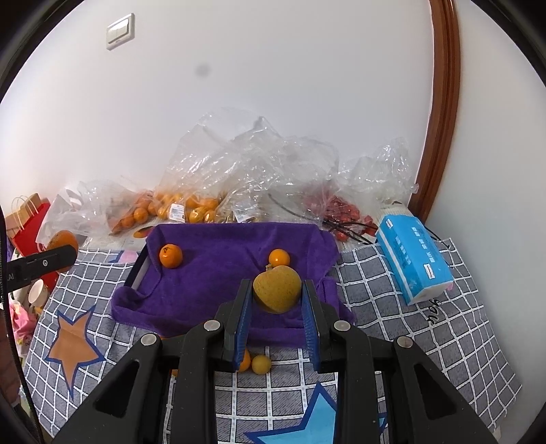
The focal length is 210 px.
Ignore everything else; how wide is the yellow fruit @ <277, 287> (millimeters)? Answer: That'd be about 27 millimeters.
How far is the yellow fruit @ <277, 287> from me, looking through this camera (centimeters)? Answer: Looks like 10.9 centimeters.
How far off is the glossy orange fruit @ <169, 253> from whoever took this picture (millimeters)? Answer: Approximately 326 millimeters.
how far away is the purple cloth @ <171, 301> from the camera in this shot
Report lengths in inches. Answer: That's 11.5 inches.
